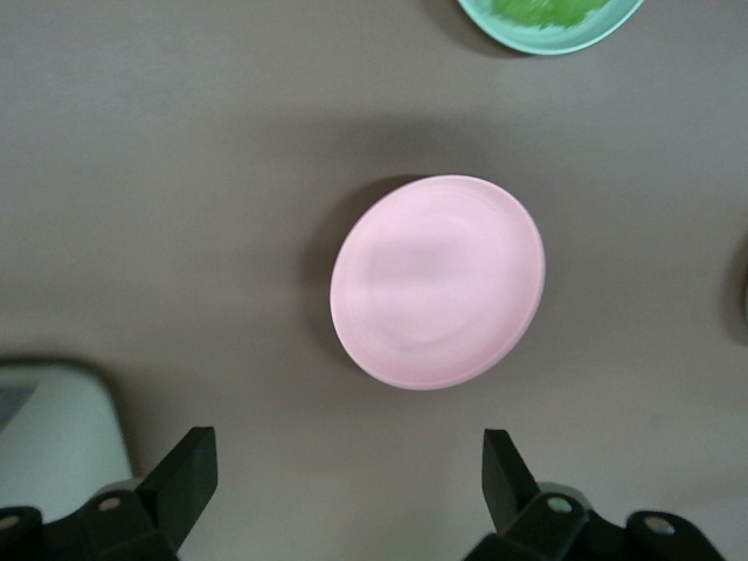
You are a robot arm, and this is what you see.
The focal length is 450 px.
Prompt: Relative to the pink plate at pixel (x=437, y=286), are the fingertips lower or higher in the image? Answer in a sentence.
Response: The fingertips are lower in the image.

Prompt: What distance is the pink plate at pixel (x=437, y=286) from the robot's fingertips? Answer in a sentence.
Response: Distance from the claw tips to the pink plate at pixel (x=437, y=286) is estimated at 276mm.

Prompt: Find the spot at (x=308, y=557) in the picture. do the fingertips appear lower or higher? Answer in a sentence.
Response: The fingertips are higher in the picture.

